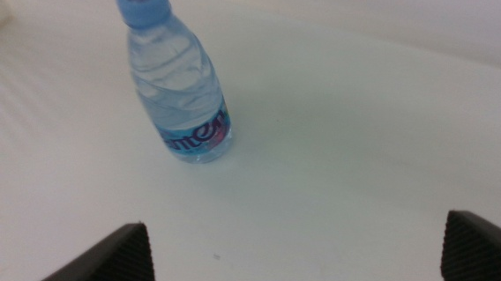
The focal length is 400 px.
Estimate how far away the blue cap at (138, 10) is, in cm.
25.9
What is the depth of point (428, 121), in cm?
40.8
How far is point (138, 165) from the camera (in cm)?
38.4
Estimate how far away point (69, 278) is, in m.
0.09
